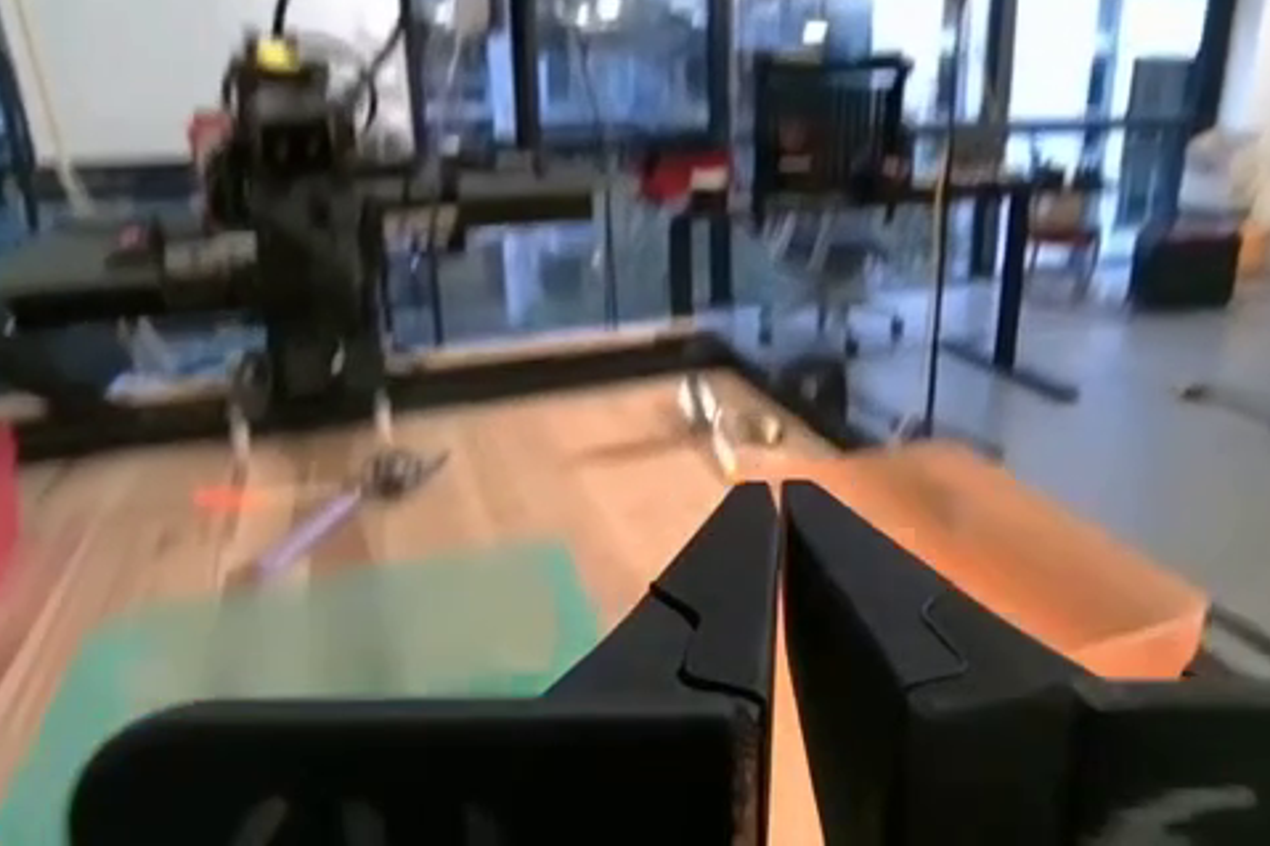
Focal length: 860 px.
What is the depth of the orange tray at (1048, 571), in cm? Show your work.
True span ≈ 19.9 cm
Edges: (846, 456), (1195, 654)
Span in the image = √((1195 - 846)² + (654 - 456)²) = 401 px
Distance from the camera = focal length · true span / span in the image = 860 · 19.9 / 401 = 42.7 cm
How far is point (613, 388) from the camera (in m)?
0.80
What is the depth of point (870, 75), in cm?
248.1
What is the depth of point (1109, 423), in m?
2.95
